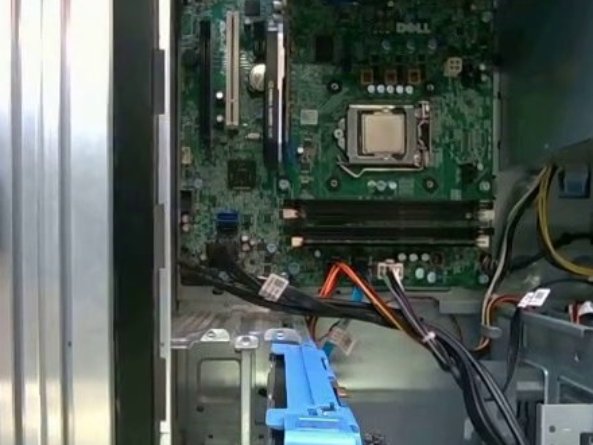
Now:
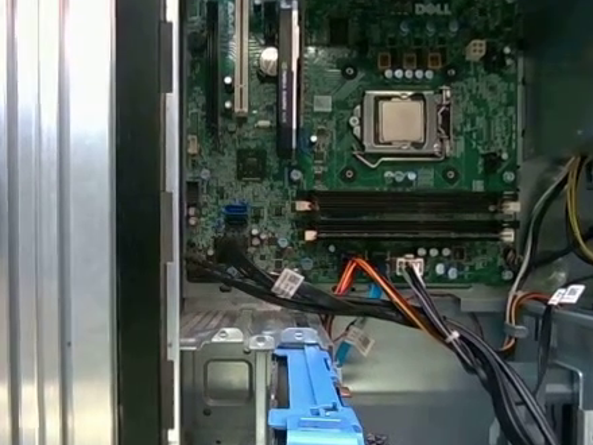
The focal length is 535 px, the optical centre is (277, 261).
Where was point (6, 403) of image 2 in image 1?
[10, 400]
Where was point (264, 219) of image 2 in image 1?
[254, 226]
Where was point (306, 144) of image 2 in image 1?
[293, 156]
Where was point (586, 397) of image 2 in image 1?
[551, 393]
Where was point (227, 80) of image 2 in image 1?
[218, 95]
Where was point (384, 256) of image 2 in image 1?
[366, 261]
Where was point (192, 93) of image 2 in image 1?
[185, 107]
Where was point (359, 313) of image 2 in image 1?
[341, 315]
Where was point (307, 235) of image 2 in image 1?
[294, 241]
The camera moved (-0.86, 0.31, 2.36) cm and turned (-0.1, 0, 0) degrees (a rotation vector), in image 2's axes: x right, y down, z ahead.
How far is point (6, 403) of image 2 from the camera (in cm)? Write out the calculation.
Same point in image 1: (10, 400)
Lens distortion: small
With the camera's turn undone = (10, 400) rotated by (0.1, 0, 0) degrees = (10, 399)
Parallax in x = 10 - 6 = 4 px, too small to triangulate
Depth by eye: about 41.2 cm
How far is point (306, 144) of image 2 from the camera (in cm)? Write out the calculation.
Same point in image 1: (293, 156)
Lens distortion: small
With the camera's turn undone = (293, 156) rotated by (0.1, 0, 0) degrees = (293, 155)
Parallax in x = 293 - 306 = -13 px
Pixels from centre = 293 - 277 = 16 px
Depth = (focal length * move right - pixels from centre * move ahead) / parallax = (535 * (-0.86) - 16 * 2.36) / (-13) = (-460.1 - 37.76) / (-13) = -497.86 / (-13) = 38.3 cm
